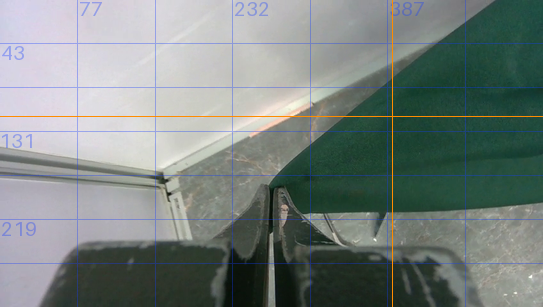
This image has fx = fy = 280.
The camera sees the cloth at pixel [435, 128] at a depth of 222mm.
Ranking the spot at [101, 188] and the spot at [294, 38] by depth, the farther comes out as the spot at [101, 188].
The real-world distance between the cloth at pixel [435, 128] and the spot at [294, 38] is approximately 209mm.
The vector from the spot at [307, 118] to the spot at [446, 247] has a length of 275mm.
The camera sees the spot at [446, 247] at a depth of 366mm.
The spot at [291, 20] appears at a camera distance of 320mm.
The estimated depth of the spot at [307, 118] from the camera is 471mm.
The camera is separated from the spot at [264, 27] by 317mm.
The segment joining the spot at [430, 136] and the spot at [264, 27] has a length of 213mm.
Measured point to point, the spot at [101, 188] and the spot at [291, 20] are 420mm apart.
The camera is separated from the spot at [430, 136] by 221mm.
